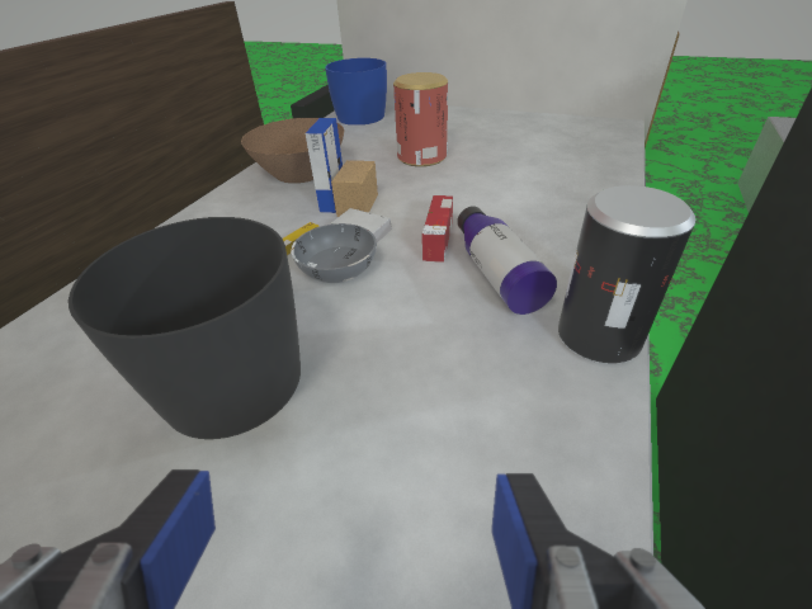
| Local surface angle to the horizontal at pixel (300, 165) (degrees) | 60° |
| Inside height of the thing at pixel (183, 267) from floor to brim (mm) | 103 mm |
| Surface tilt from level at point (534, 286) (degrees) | 90° |
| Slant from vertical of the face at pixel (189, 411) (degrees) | 7° |
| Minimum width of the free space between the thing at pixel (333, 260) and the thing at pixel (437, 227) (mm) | 46 mm |
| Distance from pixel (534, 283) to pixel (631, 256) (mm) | 100 mm |
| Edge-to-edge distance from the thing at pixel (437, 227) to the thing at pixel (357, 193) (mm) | 81 mm |
